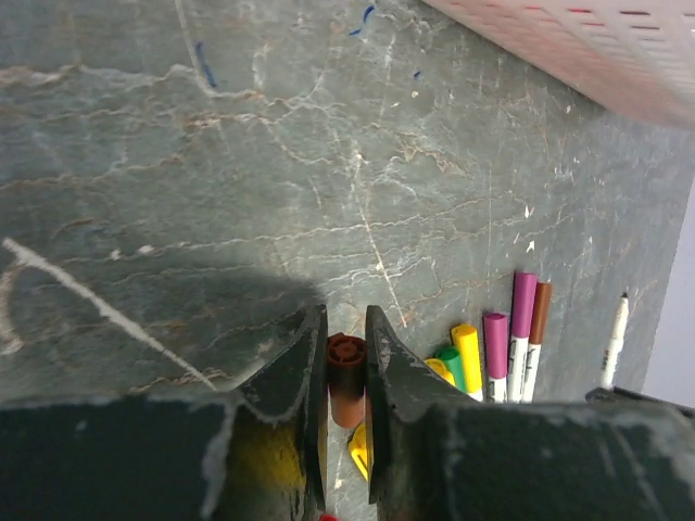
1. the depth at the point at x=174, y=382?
11.9 cm
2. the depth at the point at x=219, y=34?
10.9 cm
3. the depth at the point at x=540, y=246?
27.3 cm
